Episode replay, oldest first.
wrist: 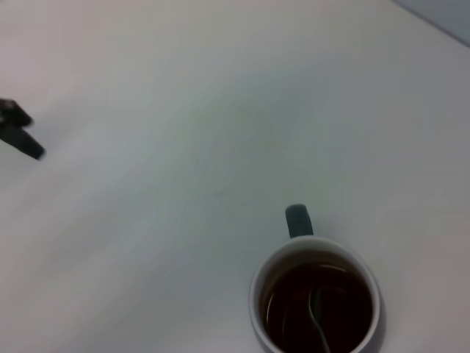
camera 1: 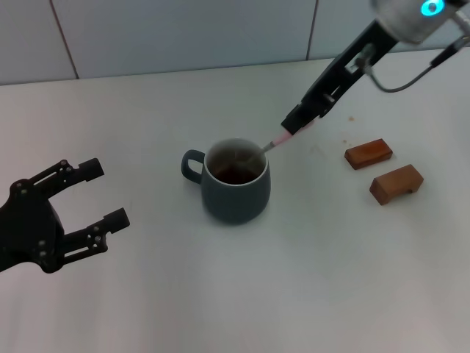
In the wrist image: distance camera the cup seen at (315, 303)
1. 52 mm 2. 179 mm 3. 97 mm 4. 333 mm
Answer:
4
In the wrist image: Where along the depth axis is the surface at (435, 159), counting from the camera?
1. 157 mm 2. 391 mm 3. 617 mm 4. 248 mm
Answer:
2
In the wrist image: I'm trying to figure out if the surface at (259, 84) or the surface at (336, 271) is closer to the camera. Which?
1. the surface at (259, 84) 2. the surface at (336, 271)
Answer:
2
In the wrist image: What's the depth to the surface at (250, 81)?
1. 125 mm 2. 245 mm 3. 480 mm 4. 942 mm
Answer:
3
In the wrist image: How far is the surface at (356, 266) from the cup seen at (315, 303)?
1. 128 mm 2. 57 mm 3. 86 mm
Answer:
2
